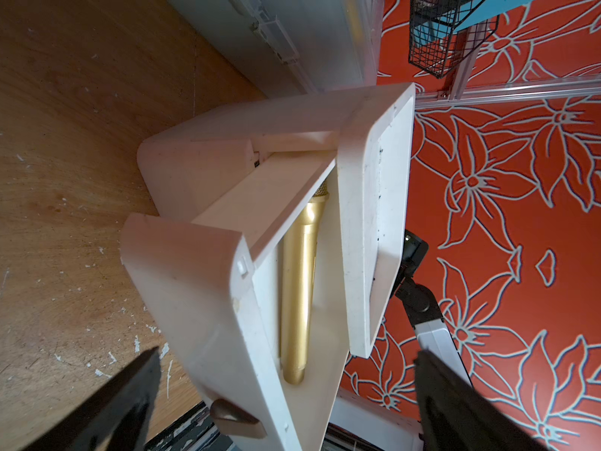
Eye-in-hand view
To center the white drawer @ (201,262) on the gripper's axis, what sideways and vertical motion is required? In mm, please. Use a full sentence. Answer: To center the white drawer on the tool axis, the gripper moves 34 millimetres to the left and 26 millimetres up.
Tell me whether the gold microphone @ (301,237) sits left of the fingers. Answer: No.
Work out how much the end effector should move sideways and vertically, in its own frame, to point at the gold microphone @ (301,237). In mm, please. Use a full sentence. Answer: The sideways and vertical offset from the gripper's axis to the gold microphone @ (301,237) is 17 millimetres to the right and 38 millimetres down.
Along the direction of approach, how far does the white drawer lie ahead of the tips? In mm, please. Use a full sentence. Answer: The along-axis distance from the fingertips to the white drawer works out to 22 millimetres.
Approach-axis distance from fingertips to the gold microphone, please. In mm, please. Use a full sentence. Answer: Along the tool axis, the gold microphone sits beyond the tool tip by 149 millimetres.
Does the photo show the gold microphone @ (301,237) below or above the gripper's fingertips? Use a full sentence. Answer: In the photo, the gold microphone @ (301,237) is above the gripper's fingertips.
